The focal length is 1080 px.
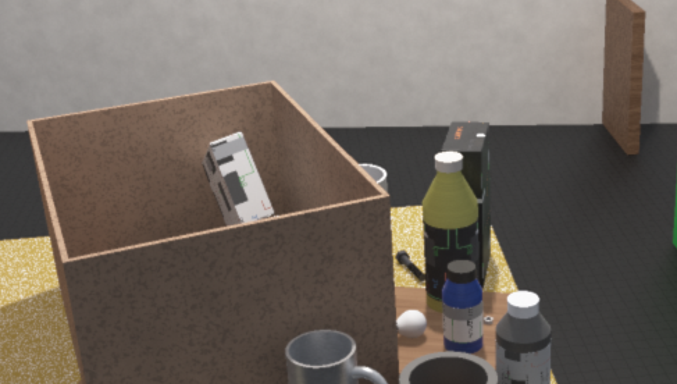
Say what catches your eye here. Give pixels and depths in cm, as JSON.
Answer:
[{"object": "bulb", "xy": [412, 324], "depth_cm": 117.8}, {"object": "box", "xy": [235, 181], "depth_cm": 120.2}, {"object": "bottle", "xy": [523, 354], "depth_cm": 103.4}]

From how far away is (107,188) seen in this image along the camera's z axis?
1.340m

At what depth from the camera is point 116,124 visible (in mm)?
1314

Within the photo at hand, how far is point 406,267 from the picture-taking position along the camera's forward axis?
135.0cm

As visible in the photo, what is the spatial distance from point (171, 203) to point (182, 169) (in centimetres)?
4.8

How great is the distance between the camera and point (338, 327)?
41.32 inches

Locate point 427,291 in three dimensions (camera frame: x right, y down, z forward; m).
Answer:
(0.103, 0.115, 1.251)

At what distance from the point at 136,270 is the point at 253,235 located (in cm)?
10.7

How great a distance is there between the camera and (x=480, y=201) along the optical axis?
1242mm

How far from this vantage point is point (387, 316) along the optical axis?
3.489 feet

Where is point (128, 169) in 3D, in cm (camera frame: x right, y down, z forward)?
(-25.7, -2.8, 134.0)

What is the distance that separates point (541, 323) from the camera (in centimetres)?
103.8

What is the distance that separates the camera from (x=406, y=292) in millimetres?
1291
